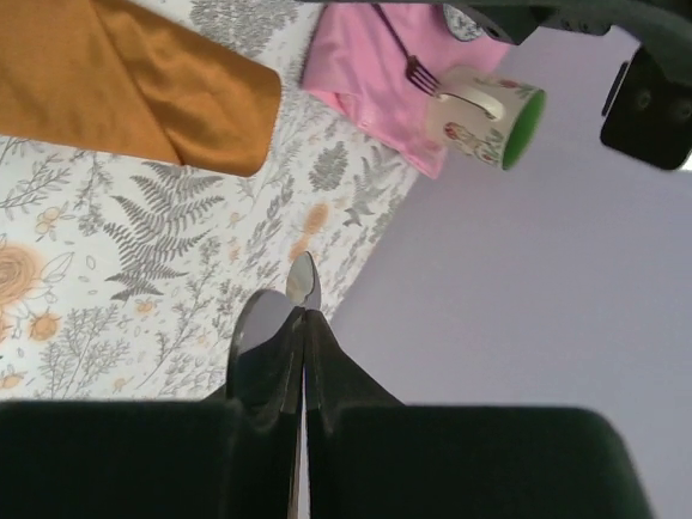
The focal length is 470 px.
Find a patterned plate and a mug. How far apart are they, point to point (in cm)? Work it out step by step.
Patterned plate: pixel (459, 29), depth ≈ 51.6 cm
Mug: pixel (483, 115), depth ≈ 53.7 cm
Difference across the image ≈ 9.5 cm
Depth difference = 53.7 - 51.6 = 2.1 cm
Straight-line distance = √(difference across the image² + depth difference²) = √(9.5² + 2.1²) = 9.7 cm
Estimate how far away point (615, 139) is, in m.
0.192
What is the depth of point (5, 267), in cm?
28.3
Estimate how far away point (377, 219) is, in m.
0.643
